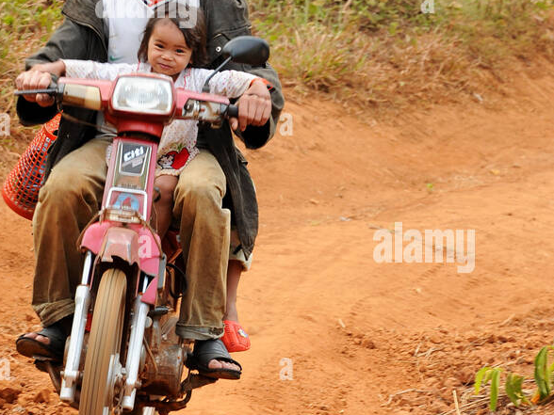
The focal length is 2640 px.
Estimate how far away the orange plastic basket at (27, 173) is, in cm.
966.4
